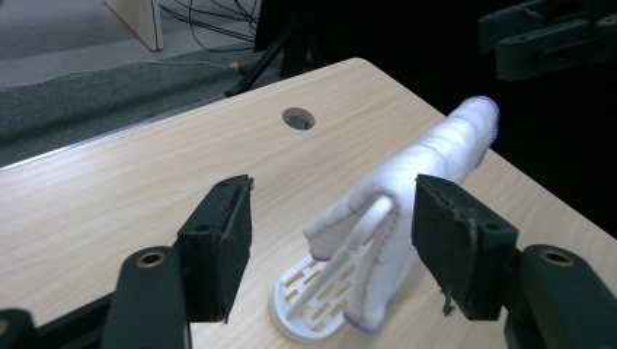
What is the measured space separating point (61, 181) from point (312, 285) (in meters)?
0.281

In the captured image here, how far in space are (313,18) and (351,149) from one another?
43.87 inches

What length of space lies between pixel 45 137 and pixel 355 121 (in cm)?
112.2

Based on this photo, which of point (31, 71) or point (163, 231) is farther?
point (31, 71)

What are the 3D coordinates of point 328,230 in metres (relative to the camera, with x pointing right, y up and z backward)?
(0.012, -0.035, -0.197)

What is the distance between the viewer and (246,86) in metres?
1.398

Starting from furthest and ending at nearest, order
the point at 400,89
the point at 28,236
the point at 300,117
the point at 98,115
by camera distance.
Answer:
1. the point at 98,115
2. the point at 400,89
3. the point at 300,117
4. the point at 28,236

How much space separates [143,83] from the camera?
1335 millimetres

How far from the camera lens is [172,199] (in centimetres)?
32.9

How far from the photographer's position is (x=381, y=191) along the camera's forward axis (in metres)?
0.142

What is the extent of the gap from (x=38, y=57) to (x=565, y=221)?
5.831ft

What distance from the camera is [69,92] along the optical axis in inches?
47.44

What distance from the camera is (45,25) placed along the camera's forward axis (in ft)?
4.654

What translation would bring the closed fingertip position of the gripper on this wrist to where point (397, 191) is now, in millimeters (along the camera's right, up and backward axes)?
(29, 0, -24)

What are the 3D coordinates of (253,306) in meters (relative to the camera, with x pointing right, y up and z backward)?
(-0.049, -0.117, -0.281)

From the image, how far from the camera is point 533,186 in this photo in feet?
1.611

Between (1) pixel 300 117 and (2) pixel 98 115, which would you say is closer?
(1) pixel 300 117

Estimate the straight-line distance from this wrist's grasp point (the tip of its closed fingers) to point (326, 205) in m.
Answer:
0.261

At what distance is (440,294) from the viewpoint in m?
0.333

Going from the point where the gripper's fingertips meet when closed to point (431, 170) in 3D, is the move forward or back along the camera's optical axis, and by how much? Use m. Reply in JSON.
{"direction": "forward", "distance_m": 0.038}

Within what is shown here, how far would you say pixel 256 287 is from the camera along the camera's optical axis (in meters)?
0.293

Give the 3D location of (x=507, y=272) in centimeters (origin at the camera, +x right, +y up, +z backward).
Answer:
(4.3, -2.1, -6.7)

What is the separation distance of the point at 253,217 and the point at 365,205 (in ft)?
0.667

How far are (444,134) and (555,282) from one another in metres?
0.125

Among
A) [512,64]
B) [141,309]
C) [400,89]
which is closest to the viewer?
[141,309]

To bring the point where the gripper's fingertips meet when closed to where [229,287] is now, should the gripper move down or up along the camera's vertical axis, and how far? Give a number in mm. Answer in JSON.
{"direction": "down", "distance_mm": 20}

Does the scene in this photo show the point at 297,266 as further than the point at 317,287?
Yes
